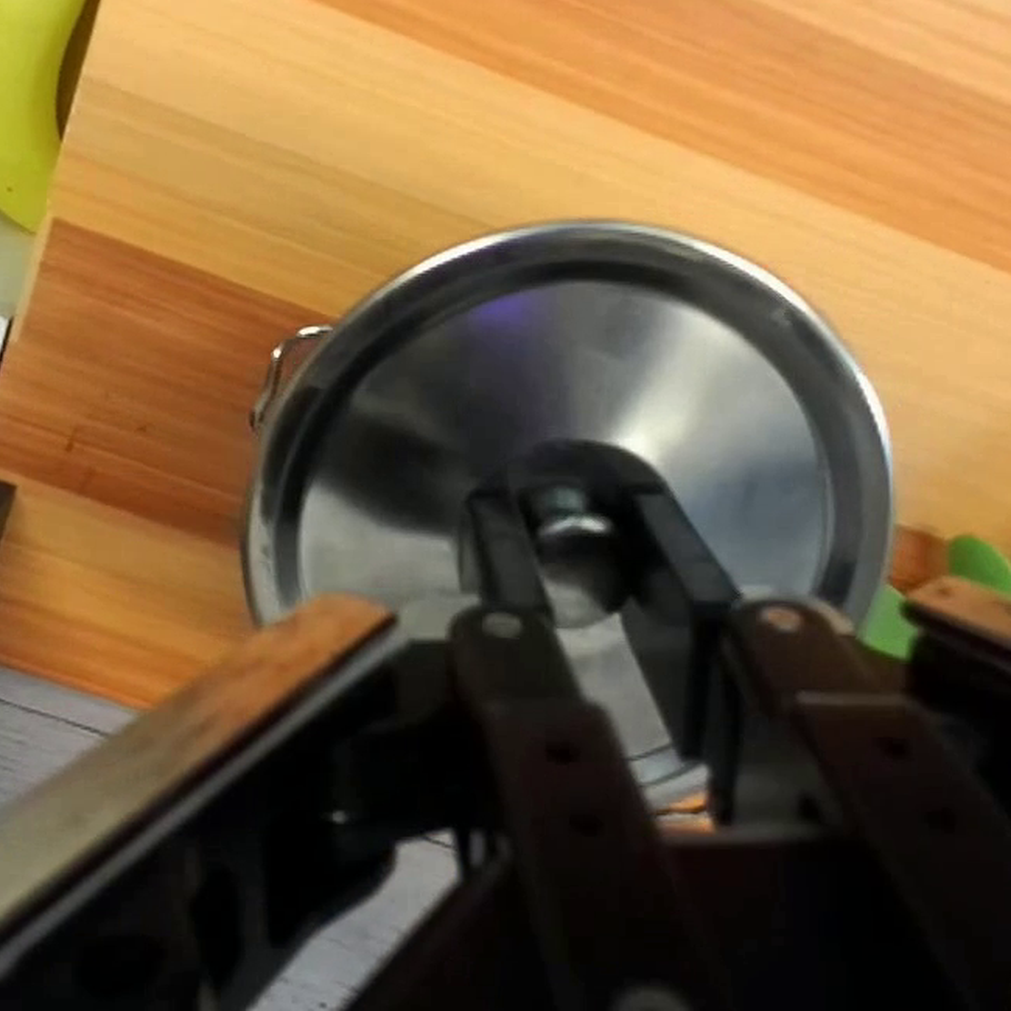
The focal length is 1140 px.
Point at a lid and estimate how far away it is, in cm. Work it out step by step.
Position in the image: (605, 332)
Edges: (264, 422), (882, 421)
Span in the image = √((882 - 264)² + (422 - 421)²) = 618 px
True span ≈ 9.1 cm
Depth = focal length × true span / span in the image = 1140 × 9.1 / 618 = 16.8 cm
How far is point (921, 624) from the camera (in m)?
0.124
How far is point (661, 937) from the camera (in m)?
0.074
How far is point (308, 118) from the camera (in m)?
0.237
